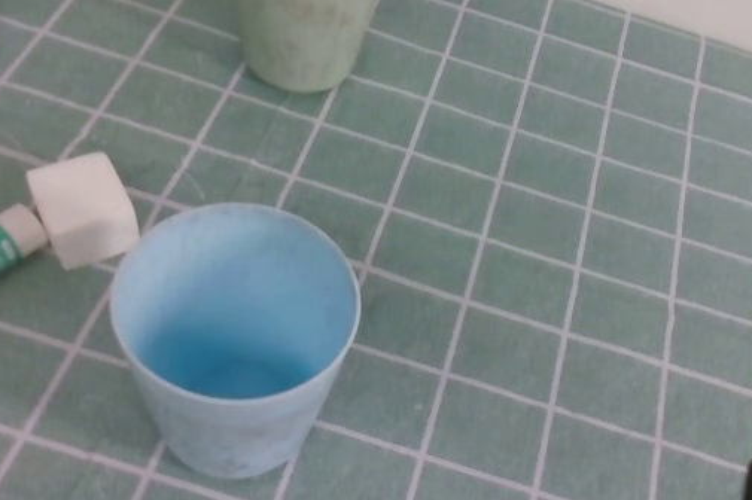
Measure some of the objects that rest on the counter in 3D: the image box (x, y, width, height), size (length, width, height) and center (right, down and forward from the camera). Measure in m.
light blue cup: [110, 204, 250, 275], [0.077, 0.076, 0.089], [-0.051, 0.042, 0.332] m

